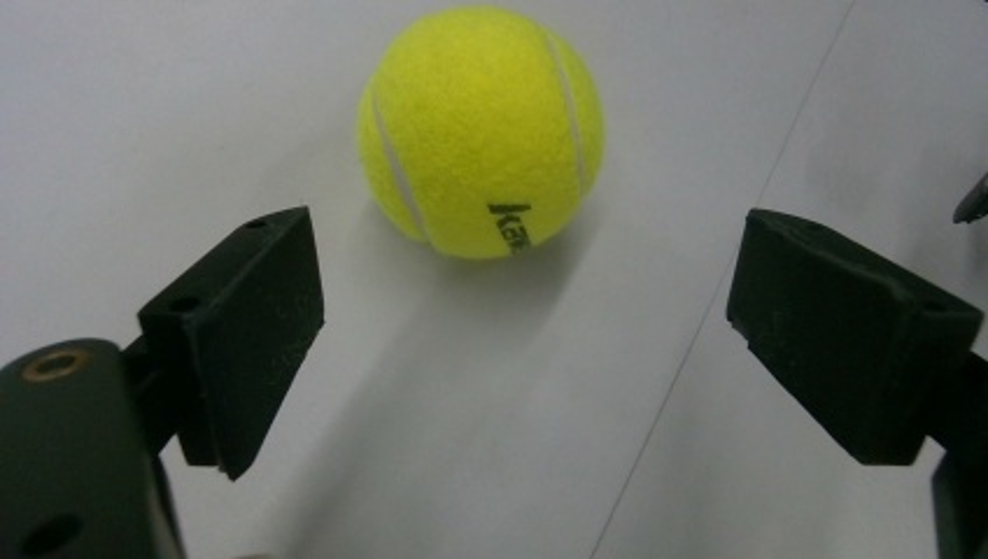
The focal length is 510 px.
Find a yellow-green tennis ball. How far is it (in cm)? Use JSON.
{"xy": [481, 119], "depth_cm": 11.2}
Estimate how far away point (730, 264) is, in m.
0.176
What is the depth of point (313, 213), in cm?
16.0
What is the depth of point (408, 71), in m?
0.116
